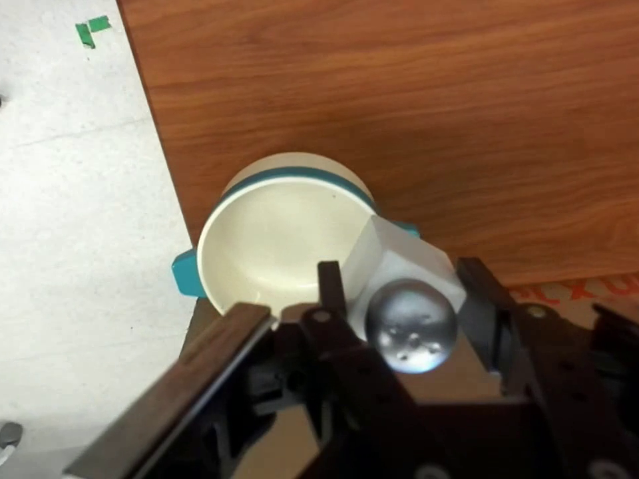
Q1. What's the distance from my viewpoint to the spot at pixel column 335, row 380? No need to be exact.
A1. 9 cm.

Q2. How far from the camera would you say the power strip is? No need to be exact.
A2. No power strip in this image.

